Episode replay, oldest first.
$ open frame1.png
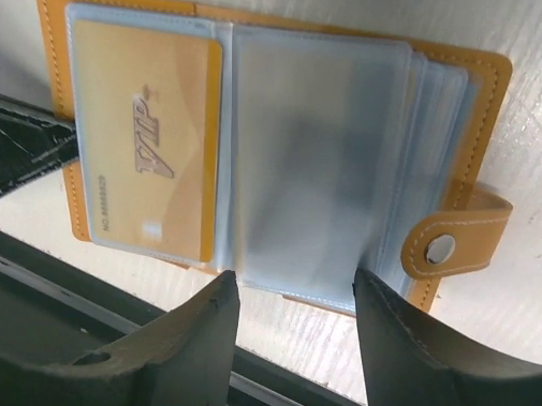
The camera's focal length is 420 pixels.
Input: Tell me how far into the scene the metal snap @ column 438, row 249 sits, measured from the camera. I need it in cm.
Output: approximately 11.7 centimetres
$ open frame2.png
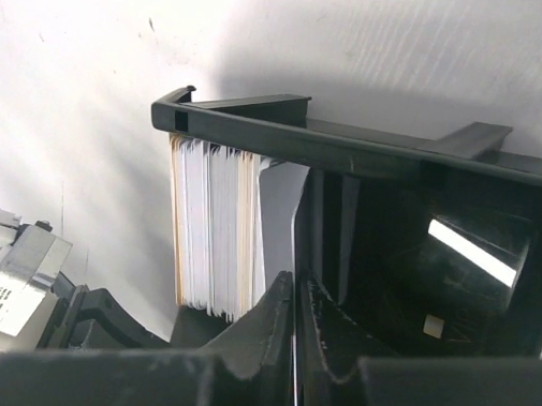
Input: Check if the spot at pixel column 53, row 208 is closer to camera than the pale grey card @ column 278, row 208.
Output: no
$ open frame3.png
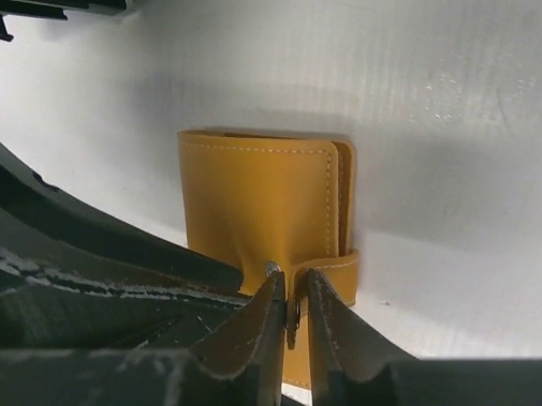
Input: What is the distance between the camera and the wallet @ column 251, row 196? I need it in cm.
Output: approximately 16.8 centimetres
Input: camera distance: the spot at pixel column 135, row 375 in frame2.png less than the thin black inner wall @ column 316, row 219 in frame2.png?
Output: yes
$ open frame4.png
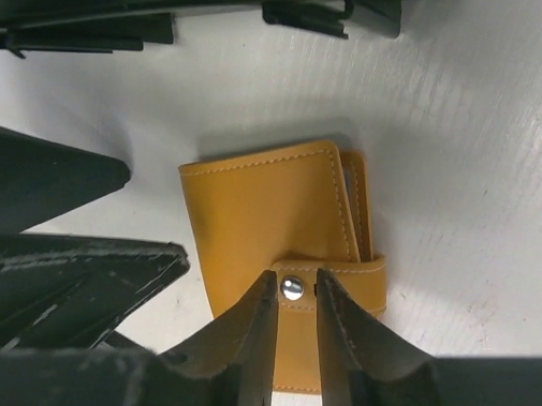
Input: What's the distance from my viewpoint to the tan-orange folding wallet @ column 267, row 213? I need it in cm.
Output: approximately 17.7 centimetres
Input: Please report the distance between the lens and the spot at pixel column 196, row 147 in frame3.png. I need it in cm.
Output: approximately 18.0 centimetres
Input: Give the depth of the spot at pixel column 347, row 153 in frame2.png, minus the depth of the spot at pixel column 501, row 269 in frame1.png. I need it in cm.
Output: -2.5 centimetres
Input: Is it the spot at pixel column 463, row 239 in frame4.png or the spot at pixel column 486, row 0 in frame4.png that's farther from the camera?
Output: the spot at pixel column 463, row 239 in frame4.png
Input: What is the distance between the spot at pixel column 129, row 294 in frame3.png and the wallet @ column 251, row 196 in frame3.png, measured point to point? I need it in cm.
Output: approximately 6.0 centimetres
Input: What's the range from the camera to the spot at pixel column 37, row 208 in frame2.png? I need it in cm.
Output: approximately 41.8 centimetres
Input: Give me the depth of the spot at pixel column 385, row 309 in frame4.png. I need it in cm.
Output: approximately 17.0 centimetres
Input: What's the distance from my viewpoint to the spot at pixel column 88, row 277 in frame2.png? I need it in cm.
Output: approximately 39.6 centimetres
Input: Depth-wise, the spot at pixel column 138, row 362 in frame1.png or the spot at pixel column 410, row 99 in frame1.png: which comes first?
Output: the spot at pixel column 138, row 362 in frame1.png
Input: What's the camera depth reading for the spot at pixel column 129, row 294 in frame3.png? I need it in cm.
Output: approximately 12.9 centimetres
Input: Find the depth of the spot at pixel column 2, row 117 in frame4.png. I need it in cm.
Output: approximately 24.4 centimetres
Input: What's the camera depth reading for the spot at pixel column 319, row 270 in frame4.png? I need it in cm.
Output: approximately 15.4 centimetres
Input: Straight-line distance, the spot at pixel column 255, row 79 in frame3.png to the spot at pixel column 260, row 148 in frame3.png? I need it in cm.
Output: approximately 3.0 centimetres
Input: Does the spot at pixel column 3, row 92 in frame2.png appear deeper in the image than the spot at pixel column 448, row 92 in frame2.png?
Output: yes
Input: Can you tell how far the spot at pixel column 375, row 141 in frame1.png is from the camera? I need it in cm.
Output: approximately 13.2 centimetres
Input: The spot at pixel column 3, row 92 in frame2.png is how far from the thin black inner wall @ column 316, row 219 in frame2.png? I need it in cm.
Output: approximately 35.6 centimetres
